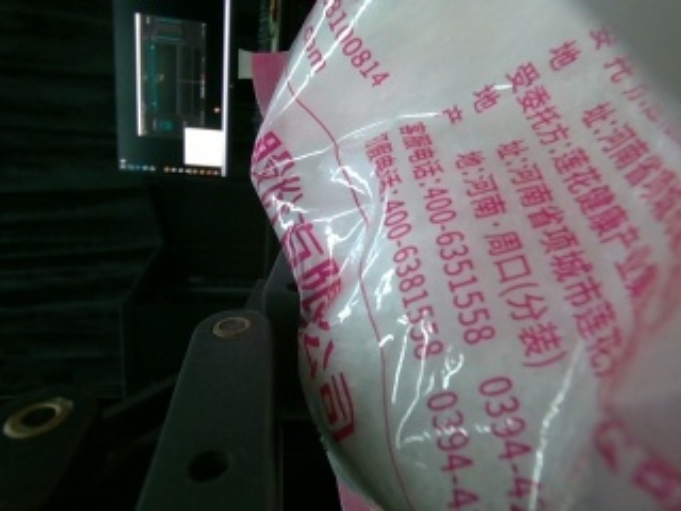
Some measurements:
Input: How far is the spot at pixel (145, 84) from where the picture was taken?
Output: approx. 249 cm
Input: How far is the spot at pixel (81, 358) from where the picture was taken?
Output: approx. 308 cm
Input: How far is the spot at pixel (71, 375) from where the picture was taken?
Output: approx. 310 cm
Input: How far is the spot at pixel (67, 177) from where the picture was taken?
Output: approx. 284 cm
